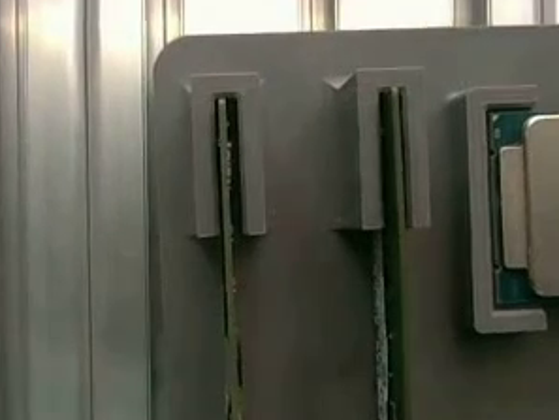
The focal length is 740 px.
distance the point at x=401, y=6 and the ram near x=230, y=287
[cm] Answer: 8.8
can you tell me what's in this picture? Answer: a grey panel holds two thin green circuit boards in slots and, at the right edge, a chip with a metal lid in a bracket, with shiny metallic ribs behind it.
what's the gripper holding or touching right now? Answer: nothing that can be seen
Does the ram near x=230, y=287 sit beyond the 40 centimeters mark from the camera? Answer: no
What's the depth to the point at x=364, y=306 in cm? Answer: 18.6
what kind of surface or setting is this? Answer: it's a grey panel with raised holders, in front of a ribbed, shiny metallic surface.
